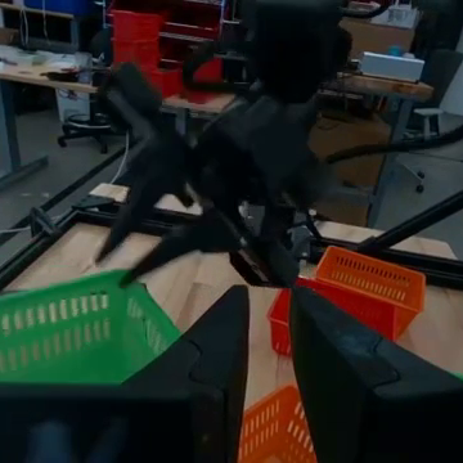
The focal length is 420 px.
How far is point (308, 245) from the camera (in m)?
0.752
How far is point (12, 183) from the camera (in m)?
2.858
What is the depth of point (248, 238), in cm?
28.4
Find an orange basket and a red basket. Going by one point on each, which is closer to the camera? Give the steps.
Orange basket: at (390, 283), depth ~ 65.8 cm
Red basket: at (138, 26), depth ~ 201.0 cm
Depths: 65.8 < 201.0
Answer: orange basket
